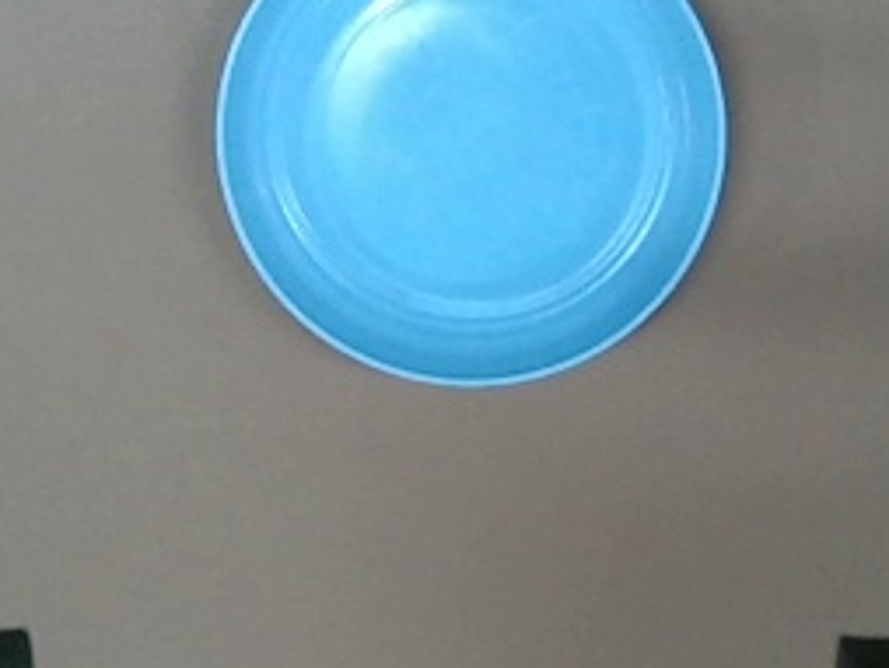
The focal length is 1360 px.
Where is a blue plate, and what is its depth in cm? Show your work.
Pixel: (474, 96)
Edges: (218, 132), (722, 132)
Size in the image = 722 − 218 = 504 px
Actual size ≈ 19.8 cm
Distance from the camera = focal length × actual size ÷ size in the image = 1360 × 19.8 ÷ 504 = 53.4 cm
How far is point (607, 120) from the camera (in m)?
0.55
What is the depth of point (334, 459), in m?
0.58
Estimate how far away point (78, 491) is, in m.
0.58
